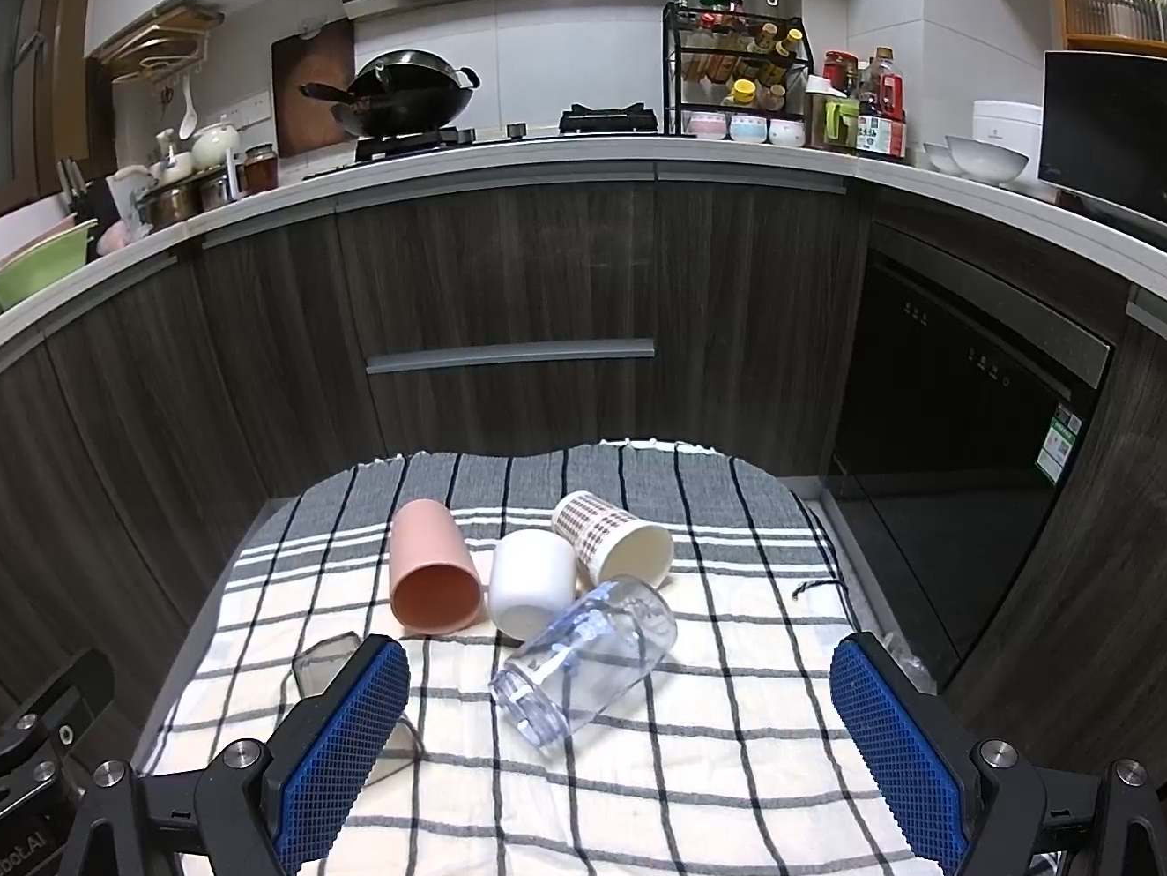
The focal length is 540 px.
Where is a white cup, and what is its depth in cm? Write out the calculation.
Location: (534, 564)
Endpoints: (489, 583), (575, 587)
Apparent size = sqrt((575 - 489)^2 + (587 - 583)^2) = 86 px
True size: about 6.3 cm
Depth = focal length * true size / apparent size = 540 * 6.3 / 86 = 39.6 cm
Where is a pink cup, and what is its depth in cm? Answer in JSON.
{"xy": [436, 591], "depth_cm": 41.9}
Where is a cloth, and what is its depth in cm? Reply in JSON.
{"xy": [706, 858], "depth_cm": 26.5}
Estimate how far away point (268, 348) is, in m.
0.969
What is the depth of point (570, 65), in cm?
112.5
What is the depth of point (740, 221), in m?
0.888
